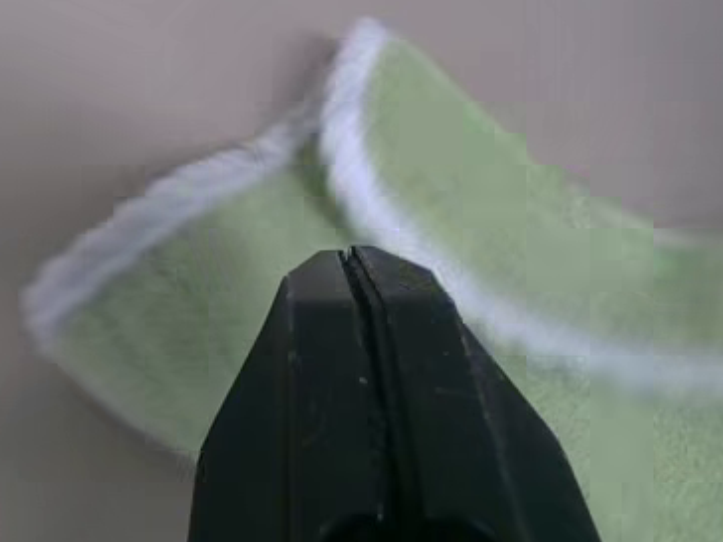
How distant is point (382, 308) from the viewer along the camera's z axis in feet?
0.250

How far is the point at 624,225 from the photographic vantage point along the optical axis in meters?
0.212

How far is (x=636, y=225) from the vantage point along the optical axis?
213mm

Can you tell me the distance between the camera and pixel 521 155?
215mm

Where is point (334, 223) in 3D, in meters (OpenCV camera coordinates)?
(-0.006, -0.011, 0.183)

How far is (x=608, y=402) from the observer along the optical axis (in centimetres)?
17.6

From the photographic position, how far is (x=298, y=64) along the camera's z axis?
0.208m

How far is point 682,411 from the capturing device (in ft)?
0.593

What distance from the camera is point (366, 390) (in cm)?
6.7

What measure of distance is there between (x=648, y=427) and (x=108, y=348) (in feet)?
0.372

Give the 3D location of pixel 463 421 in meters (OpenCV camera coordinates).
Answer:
(0.008, 0.012, 0.065)

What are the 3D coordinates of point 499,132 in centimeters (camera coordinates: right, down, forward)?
(3.7, -3.8, 21.7)

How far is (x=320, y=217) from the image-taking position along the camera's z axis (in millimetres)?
182
